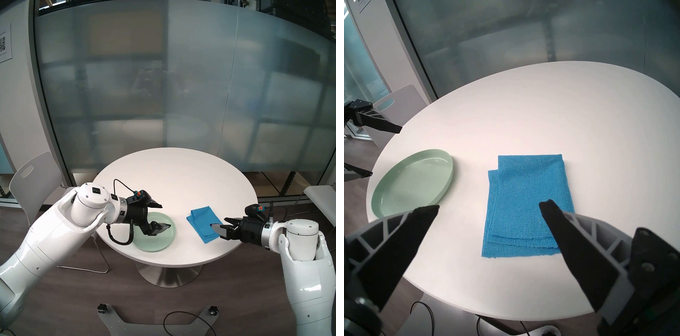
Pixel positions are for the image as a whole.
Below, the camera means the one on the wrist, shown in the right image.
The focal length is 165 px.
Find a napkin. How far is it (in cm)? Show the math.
Pixel: (526, 208)
Edges: (526, 155), (528, 256)
Apparent span = √((528 − 526)² + (256 − 155)²) = 101 px
Real span ≈ 14.3 cm
Distance from the camera = focal length × real span ÷ apparent span = 165 × 14.3 ÷ 101 = 23.4 cm
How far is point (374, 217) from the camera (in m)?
0.30
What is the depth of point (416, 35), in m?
1.00
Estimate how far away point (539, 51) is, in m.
0.78
